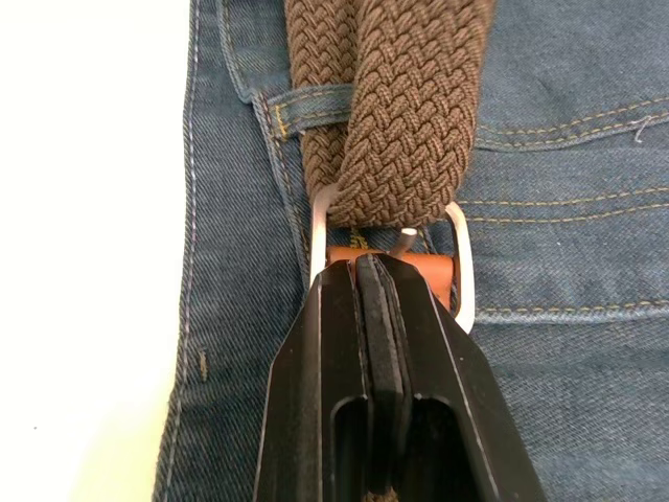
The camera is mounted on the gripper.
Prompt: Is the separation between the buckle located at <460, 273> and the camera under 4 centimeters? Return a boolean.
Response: false

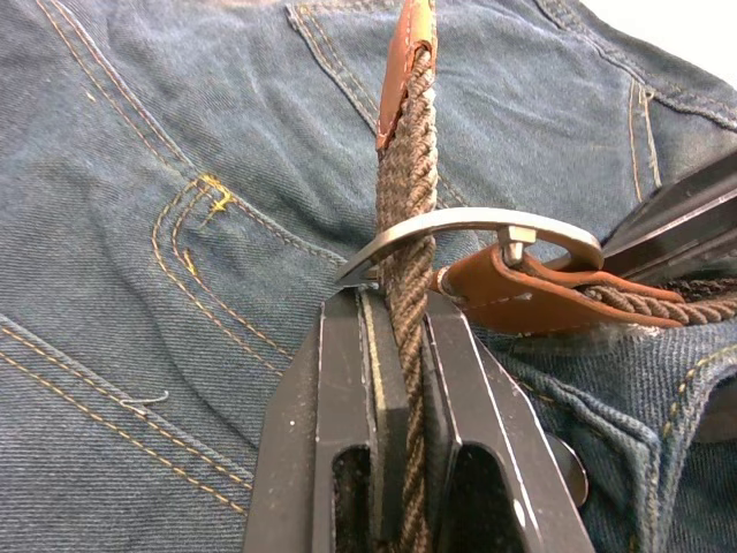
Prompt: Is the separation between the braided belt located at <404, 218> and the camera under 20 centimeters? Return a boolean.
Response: true

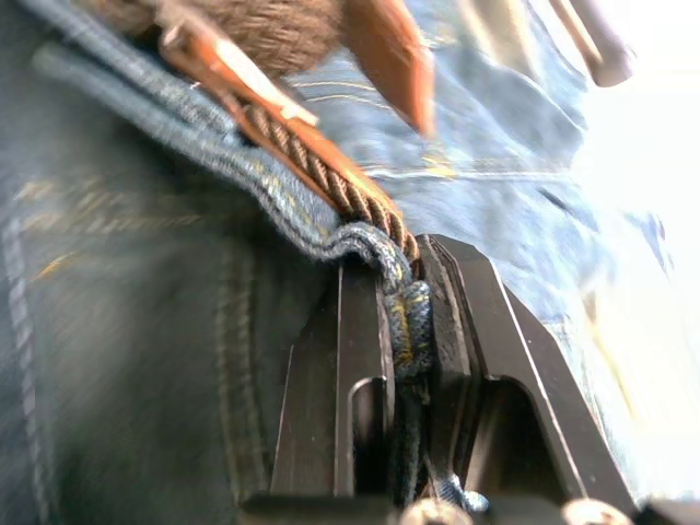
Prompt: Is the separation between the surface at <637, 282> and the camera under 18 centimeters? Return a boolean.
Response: false

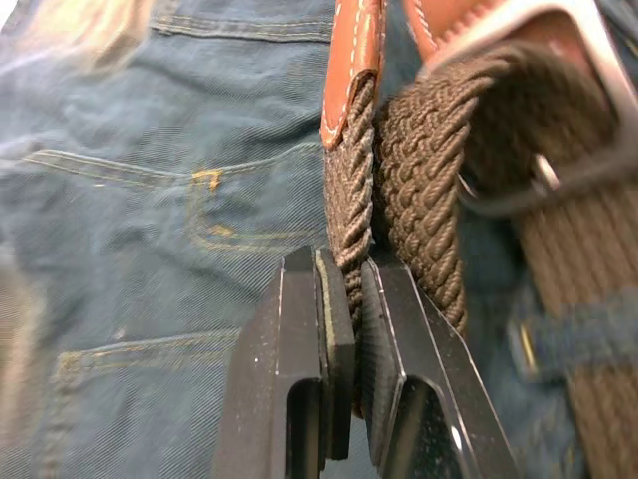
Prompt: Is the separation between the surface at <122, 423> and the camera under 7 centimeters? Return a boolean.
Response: false

